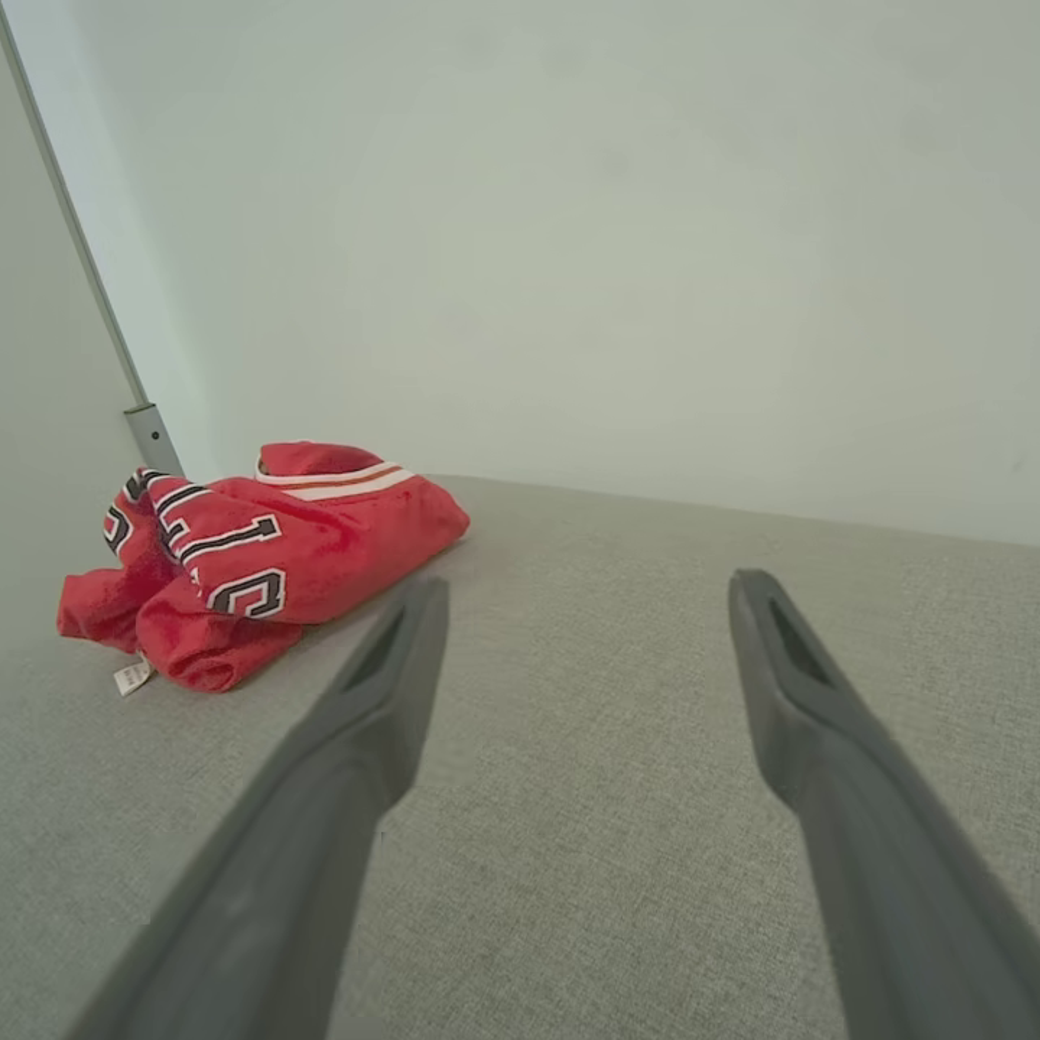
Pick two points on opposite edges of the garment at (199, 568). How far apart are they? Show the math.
Real size ≈ 18.0 cm
Opposite edges: (90, 639), (375, 457)
Size in pixels = √((375 - 90)² + (639 - 457)²) = 338 px
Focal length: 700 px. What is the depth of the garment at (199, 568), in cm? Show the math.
Depth = focal length · real size / size in pixels = 700 · 18.0 / 338 = 37.3 cm
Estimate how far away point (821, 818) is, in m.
0.08
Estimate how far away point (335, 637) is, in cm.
38.3
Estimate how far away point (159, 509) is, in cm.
35.4
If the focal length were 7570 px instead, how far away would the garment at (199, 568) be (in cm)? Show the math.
Depth = focal length · real size / size in pixels = 7570 · 18.0 / 338 = 403.1 cm
